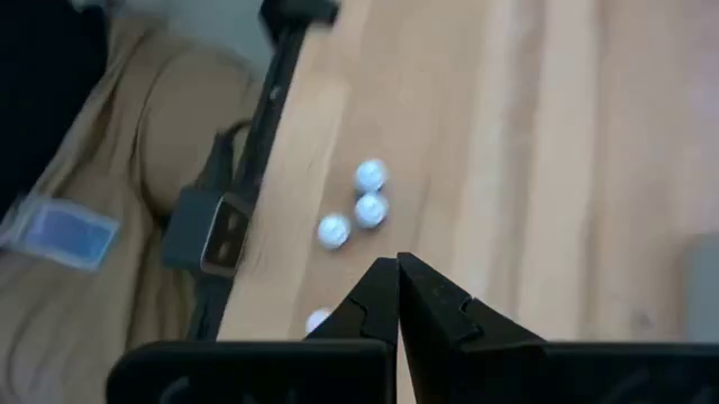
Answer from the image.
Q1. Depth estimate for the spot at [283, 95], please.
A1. 28.1 centimeters.

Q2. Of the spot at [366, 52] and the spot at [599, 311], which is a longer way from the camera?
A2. The spot at [366, 52].

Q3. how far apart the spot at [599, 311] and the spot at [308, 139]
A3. 22.5 centimeters.

